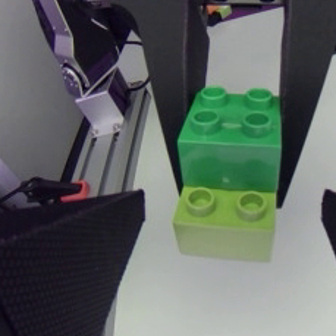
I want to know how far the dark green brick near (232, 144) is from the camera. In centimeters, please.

9.7 cm

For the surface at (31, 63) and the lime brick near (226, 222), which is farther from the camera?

The surface at (31, 63)

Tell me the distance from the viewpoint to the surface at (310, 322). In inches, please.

10.1 in

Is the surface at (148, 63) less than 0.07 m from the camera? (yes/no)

No

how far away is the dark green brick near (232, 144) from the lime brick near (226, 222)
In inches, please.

0.9 in

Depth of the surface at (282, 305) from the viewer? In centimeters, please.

27.7 cm

